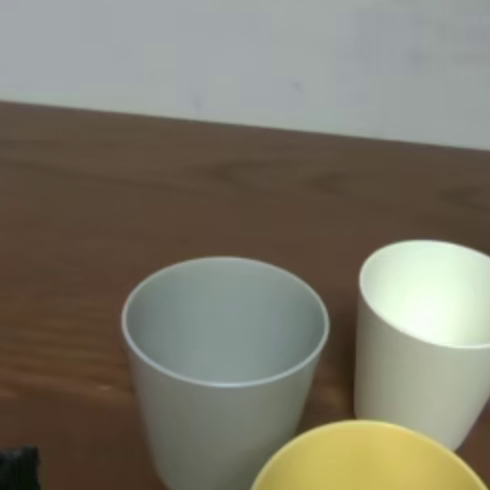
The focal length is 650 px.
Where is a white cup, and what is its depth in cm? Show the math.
Position in the image: (223, 315)
Endpoints: (170, 486), (245, 260)
Apparent span = sqrt((245 - 170)**2 + (486 - 260)**2) = 238 px
Physical span ~ 9.9 cm
Depth = focal length * physical span / apparent span = 650 * 9.9 / 238 = 27.0 cm
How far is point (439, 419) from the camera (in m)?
0.281
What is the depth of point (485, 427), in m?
0.332
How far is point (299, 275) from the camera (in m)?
0.421
